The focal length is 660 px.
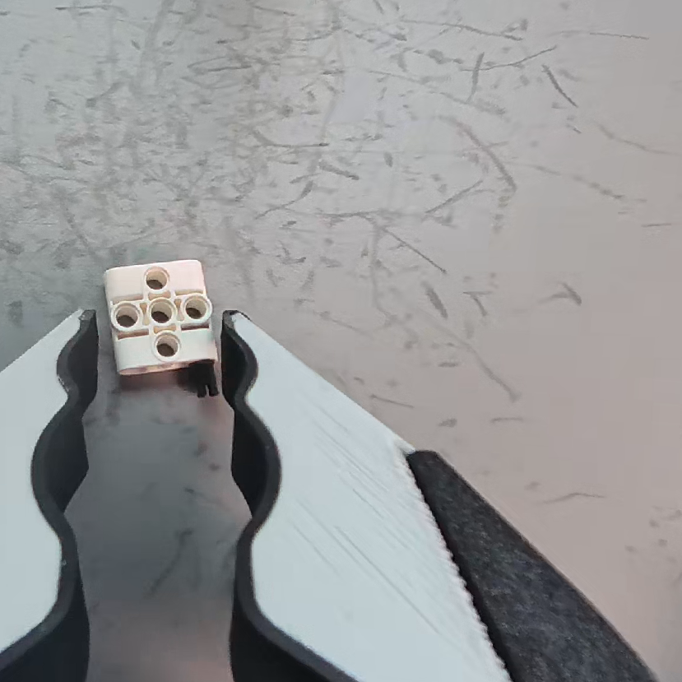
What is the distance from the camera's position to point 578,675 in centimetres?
7.3

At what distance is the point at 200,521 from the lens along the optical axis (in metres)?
0.144

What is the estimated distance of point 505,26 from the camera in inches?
8.43

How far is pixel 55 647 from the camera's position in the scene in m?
0.062

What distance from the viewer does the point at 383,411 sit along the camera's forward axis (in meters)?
0.168

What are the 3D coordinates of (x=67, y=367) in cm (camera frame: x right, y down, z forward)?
(-4.8, 0.5, 10.7)

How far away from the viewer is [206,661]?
13.7 cm

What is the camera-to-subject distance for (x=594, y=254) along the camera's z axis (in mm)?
203

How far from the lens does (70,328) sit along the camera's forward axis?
11.6 centimetres

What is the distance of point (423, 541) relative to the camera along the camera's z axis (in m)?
0.085
